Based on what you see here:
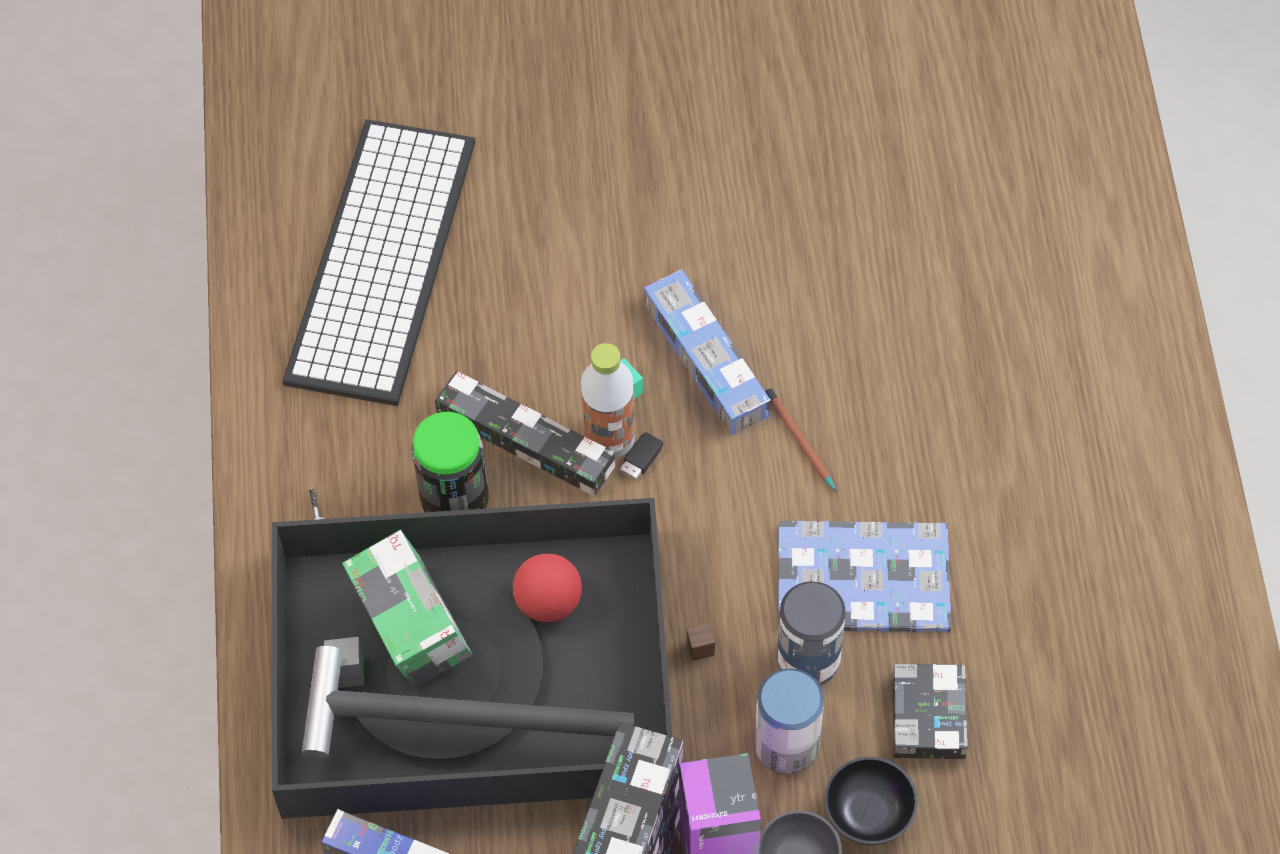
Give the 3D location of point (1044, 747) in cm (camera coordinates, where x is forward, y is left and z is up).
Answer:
(290.6, -41.3, -32.8)

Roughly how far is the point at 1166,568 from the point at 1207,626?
7.7 centimetres

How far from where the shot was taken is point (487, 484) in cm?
303.6

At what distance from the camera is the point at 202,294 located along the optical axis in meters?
4.200

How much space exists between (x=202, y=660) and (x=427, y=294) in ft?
3.112

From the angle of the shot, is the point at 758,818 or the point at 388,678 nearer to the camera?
the point at 758,818

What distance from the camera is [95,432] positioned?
4.088 m

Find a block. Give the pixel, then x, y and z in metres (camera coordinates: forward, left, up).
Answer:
[349, 661], at (2.901, 0.296, -0.239)

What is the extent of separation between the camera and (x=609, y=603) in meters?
2.990

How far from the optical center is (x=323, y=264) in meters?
3.190

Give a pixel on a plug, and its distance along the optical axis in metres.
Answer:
[641, 455], 3.065 metres

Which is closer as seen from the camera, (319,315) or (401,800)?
(401,800)

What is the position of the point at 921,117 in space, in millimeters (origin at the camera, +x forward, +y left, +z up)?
(3292, -326, 358)

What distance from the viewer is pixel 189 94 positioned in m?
4.378

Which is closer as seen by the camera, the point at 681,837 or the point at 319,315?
the point at 681,837

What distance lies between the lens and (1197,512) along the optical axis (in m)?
3.035

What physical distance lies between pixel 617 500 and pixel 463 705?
27.9cm

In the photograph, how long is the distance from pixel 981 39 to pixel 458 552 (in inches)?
35.35

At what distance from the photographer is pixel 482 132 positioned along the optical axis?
3.292m
